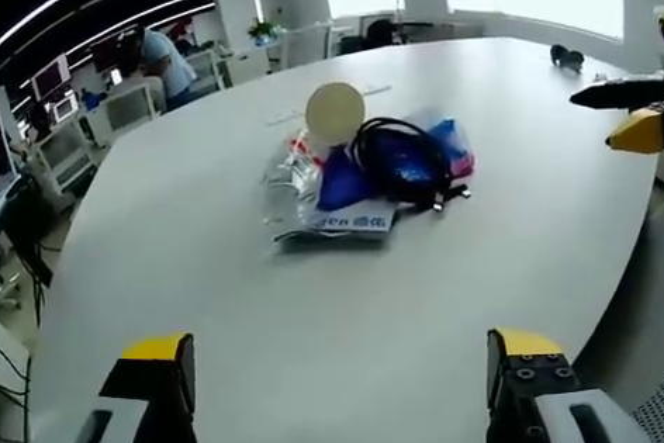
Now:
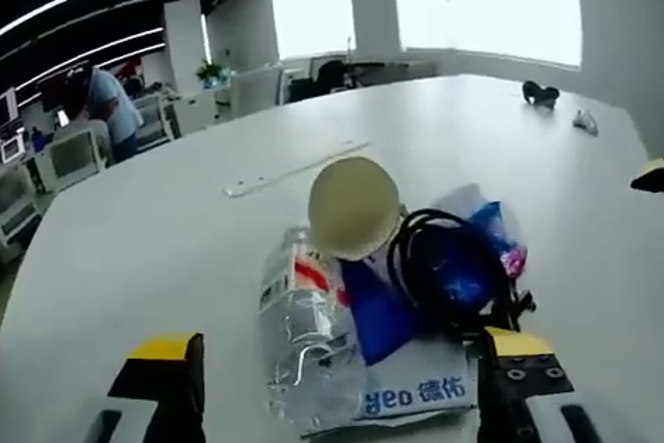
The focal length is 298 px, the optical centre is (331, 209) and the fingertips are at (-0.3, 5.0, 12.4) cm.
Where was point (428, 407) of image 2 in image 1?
[356, 228]
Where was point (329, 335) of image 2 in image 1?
[301, 188]
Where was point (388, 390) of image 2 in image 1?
[334, 217]
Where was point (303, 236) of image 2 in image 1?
[303, 134]
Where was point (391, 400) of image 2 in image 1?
[334, 222]
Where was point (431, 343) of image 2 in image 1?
[375, 201]
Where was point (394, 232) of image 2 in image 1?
[357, 130]
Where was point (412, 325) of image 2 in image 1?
[366, 191]
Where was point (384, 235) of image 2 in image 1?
[352, 132]
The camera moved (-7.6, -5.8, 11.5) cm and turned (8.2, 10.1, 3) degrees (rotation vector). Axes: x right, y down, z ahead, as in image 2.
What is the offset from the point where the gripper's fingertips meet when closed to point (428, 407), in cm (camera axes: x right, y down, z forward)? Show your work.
Same point in image 1: (356, 228)
Lens distortion: too large to triangulate
Depth by eye ≈ 13.4 cm
Right of the camera ≈ 5.4 cm
Down from the camera ≈ 11.0 cm
From the fingertips = (right, down, depth) - fingertips = (5.4, 11.0, 13.4) - (-0.3, 5.0, 12.4) = (5.7, 6.0, 1.0) cm
Between the fingers? no
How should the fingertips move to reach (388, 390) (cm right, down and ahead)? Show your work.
Same point in image 1: (334, 217)
Lens distortion: too large to triangulate
Depth by eye ≈ 14.9 cm
Right of the camera ≈ 3.4 cm
Down from the camera ≈ 10.5 cm
From the fingertips = (right, down, depth) - fingertips = (3.4, 10.5, 14.9) - (-0.3, 5.0, 12.4) = (3.7, 5.5, 2.5) cm
Between the fingers? no
